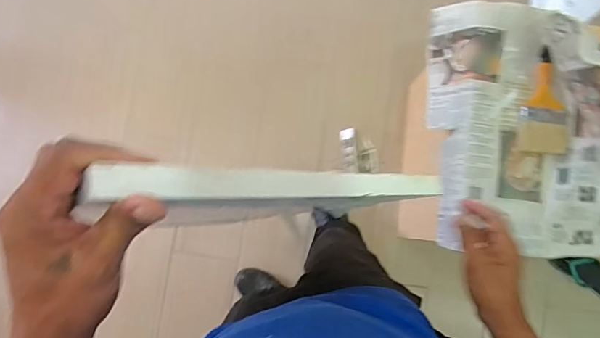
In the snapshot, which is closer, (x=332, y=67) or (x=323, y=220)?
(x=323, y=220)

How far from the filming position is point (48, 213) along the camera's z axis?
282mm

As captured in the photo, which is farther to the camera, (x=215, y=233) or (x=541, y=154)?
(x=215, y=233)

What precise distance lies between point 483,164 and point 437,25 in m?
0.323

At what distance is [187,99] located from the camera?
4.771 feet

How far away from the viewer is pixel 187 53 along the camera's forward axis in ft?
4.823

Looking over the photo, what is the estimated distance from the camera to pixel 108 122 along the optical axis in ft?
4.723

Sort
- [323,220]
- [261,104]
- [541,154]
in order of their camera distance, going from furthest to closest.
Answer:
[261,104] > [323,220] > [541,154]

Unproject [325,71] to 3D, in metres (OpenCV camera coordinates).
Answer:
(0.085, -0.313, 1.481)

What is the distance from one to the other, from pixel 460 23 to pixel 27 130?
1246mm

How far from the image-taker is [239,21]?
4.891 ft

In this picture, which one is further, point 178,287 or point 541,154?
point 178,287

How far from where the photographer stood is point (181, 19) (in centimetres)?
147.8

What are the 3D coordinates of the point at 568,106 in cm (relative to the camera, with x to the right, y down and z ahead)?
(56.1, -13.1, 91.2)

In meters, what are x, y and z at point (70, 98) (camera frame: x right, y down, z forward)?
(-0.682, -0.209, 1.441)

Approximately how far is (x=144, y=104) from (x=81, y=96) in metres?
0.185

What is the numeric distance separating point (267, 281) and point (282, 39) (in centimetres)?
76.1

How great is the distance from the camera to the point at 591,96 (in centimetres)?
81.7

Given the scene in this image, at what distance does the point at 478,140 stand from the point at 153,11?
1077 mm

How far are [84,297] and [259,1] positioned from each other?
4.451 ft

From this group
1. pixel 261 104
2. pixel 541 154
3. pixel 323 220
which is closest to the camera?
pixel 541 154

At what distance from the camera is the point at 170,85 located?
1.454 m

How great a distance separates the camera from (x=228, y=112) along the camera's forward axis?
1460 mm
